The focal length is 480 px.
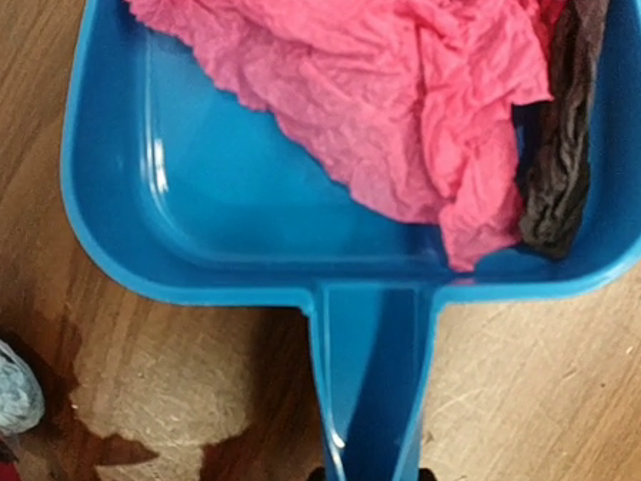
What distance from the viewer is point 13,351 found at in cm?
10.0

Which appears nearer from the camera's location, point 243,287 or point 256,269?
point 243,287

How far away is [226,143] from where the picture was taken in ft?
0.33

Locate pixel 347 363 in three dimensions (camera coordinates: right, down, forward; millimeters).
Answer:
(5, 22, 84)

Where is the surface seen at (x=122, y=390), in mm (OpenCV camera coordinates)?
(-50, 37, 109)

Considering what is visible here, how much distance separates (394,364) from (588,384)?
0.07 m

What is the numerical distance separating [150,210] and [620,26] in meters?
0.11

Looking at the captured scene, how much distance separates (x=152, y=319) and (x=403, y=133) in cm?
7.0

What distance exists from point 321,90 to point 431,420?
80 millimetres

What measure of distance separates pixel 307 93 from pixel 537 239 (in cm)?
5.3

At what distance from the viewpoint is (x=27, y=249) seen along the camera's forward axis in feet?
0.35

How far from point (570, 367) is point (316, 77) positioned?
94mm

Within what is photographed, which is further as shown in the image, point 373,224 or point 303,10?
point 373,224

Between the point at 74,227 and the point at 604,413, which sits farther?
the point at 604,413

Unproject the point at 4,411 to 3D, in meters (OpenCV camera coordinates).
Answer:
(-0.070, 0.037, 0.086)

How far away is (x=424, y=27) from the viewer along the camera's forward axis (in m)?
0.08

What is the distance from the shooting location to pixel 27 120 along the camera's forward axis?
0.10 metres

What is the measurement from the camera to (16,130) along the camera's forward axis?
0.341 ft

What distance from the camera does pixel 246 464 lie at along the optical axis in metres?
0.11

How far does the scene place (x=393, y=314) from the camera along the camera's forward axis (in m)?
0.08

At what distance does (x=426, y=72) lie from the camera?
0.08 meters
